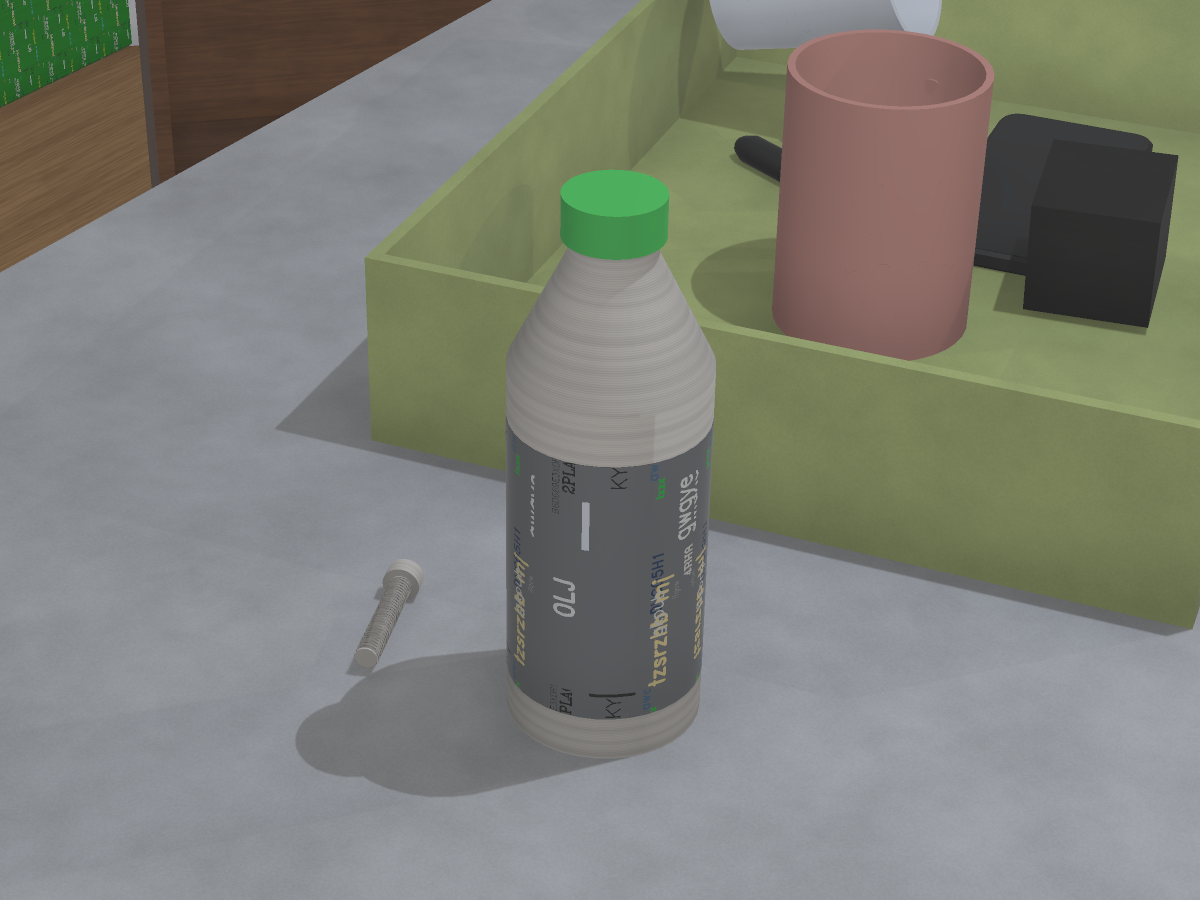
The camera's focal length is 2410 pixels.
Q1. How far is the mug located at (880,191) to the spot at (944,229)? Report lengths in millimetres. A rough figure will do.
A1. ~32 mm.

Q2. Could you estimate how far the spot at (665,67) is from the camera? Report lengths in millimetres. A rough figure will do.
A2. ~1094 mm.

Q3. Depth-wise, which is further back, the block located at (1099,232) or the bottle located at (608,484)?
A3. The block.

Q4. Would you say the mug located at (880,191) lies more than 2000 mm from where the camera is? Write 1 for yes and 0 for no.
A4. 0

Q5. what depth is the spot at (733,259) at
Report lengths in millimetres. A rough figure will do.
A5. ~1006 mm.

